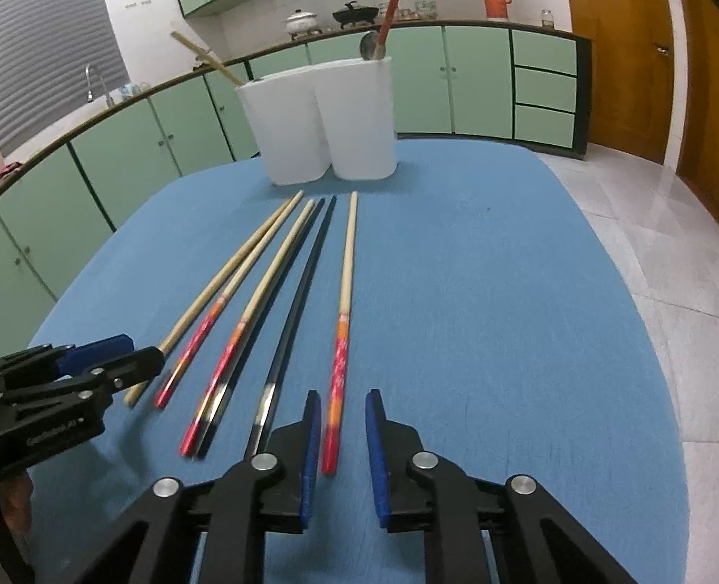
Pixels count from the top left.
When pixel 495,268 and pixel 128,485 are compared by camera distance, the farther is pixel 495,268.
Relative to the camera, pixel 412,68 sits at a depth of one hundred fifty-three centimetres.
Looking at pixel 528,304 and pixel 332,237, what sits nearer the lens is pixel 528,304.
In the real scene, pixel 528,304 and pixel 332,237 are separated by fifteen centimetres, point to point.
A straight line from pixel 412,68 to pixel 341,369 would be one hundred ninety-five centimetres long.
The depth of pixel 341,369 is fifteen centimetres.
